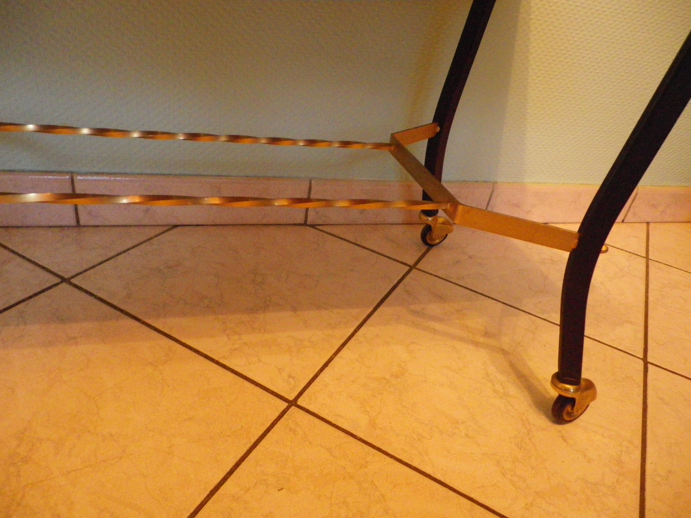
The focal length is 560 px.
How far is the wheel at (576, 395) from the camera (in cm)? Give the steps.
Edge pixels: (557, 372), (557, 422)
Actual size ≈ 5.1 cm
Apparent size = 422 − 372 = 50 px
Distance = focal length × actual size / apparent size = 560 × 5.1 / 50 = 57.1 cm
